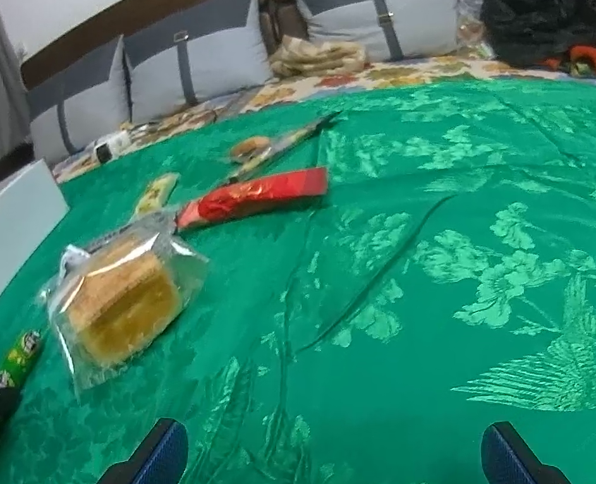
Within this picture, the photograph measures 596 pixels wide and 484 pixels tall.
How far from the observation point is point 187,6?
132.8cm

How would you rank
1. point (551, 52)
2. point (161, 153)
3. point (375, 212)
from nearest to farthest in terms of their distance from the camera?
point (375, 212), point (161, 153), point (551, 52)

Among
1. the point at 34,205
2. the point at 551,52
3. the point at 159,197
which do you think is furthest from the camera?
the point at 551,52

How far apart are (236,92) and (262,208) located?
1.117 m

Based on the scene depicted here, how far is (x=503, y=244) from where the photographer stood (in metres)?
0.224

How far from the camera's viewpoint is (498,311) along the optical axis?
0.599 feet

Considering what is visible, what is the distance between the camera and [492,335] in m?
0.172

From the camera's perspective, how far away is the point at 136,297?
0.217 metres

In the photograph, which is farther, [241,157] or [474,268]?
[241,157]

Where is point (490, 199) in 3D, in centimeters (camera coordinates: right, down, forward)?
(14.2, -3.7, 26.7)

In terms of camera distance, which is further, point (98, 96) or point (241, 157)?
point (98, 96)

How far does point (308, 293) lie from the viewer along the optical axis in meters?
0.233

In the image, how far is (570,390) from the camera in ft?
0.438

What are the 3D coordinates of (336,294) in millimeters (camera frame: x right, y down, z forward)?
(22, 30, 225)

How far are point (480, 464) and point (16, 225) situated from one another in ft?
1.879

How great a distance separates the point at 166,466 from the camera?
0.089 meters

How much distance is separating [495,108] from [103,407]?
515 millimetres

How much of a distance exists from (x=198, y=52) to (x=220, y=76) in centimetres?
13.9

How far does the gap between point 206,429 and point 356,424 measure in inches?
2.90

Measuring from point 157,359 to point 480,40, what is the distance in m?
1.320

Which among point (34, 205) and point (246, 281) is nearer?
point (246, 281)

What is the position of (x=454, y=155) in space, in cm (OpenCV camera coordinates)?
(14.3, -8.6, 34.1)

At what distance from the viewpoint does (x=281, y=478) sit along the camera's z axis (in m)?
0.141
